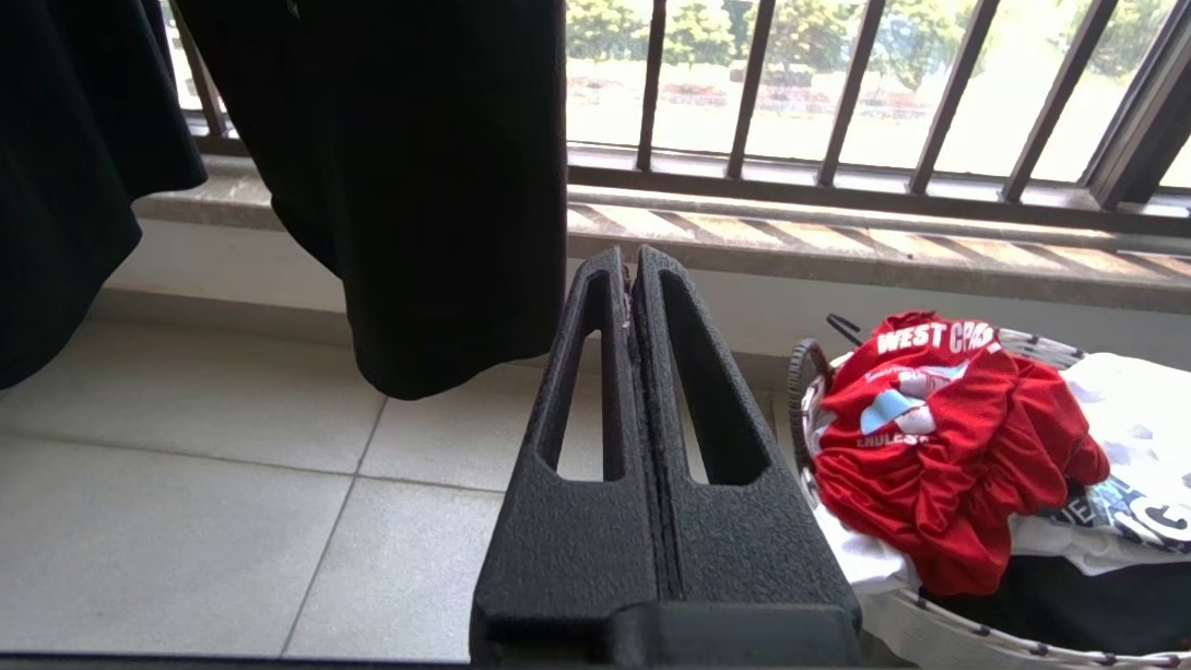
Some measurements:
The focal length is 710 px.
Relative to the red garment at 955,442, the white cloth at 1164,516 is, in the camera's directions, 18.7cm right, 6.6cm down and 2.8cm forward.
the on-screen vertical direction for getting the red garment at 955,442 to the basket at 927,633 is down
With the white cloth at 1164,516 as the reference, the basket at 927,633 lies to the left in the picture.
